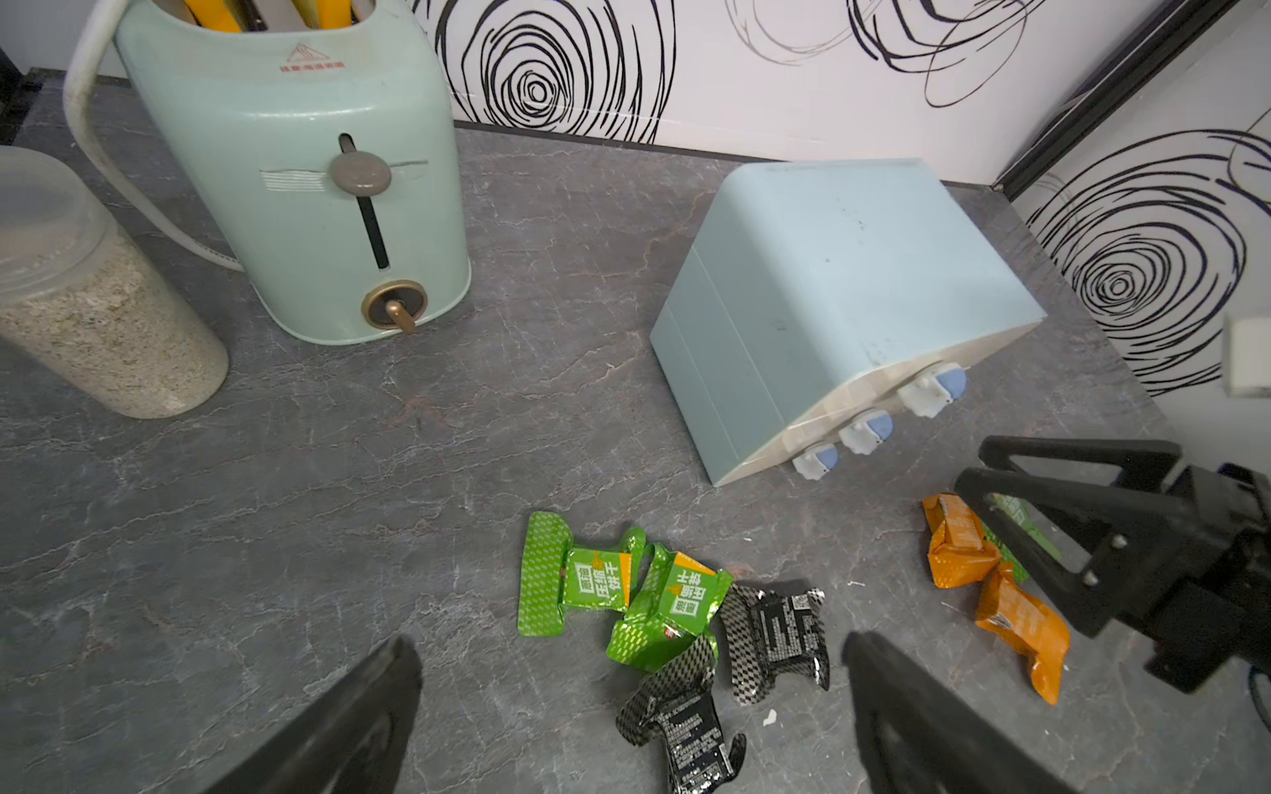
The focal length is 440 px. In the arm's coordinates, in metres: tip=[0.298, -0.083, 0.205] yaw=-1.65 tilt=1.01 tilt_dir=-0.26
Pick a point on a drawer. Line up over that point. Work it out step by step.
Drawer: at (839, 274)
Where the gripper would land: (542, 663)
Offset right in the picture ≈ 0.121 m
Offset up in the picture ≈ 0.162 m
Picture right, in the arm's axes = (cos(yaw), sin(yaw)) = (cos(-1.65), sin(-1.65)) = (-0.079, -0.997)
Picture up, in the arm's axes = (-sin(yaw), cos(yaw)) = (0.997, -0.079)
Move = offset right · picture right + offset up · picture up = 0.121 · (-0.079, -0.997) + 0.162 · (0.997, -0.079) = (0.152, -0.133) m
Goal = tip + move = (0.298, -0.083) + (0.152, -0.133) = (0.450, -0.216) m
Length of the move = √(0.152² + (-0.133)²) = 0.202 m
Lined up before moving (within 0.02 m)? 0.202 ≥ 0.02, so no
